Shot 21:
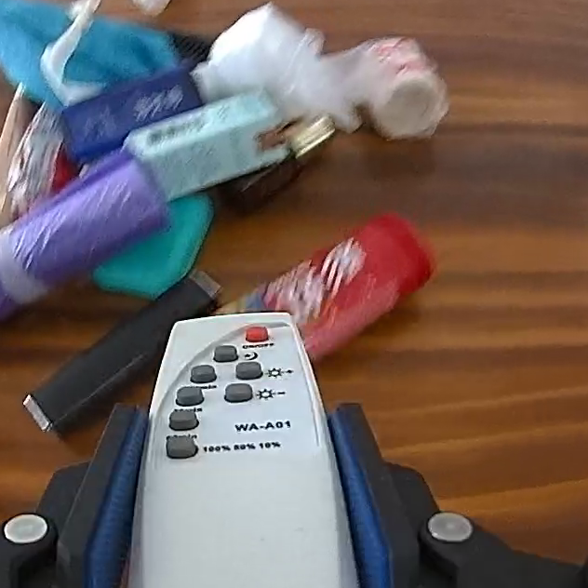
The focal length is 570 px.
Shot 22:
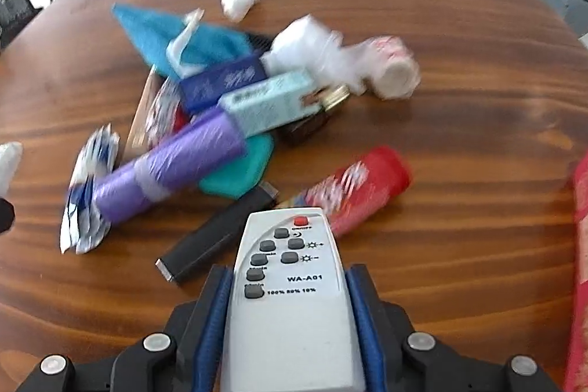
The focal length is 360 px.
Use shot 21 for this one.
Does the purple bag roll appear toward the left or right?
Left.
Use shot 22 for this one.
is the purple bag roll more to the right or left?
Left.
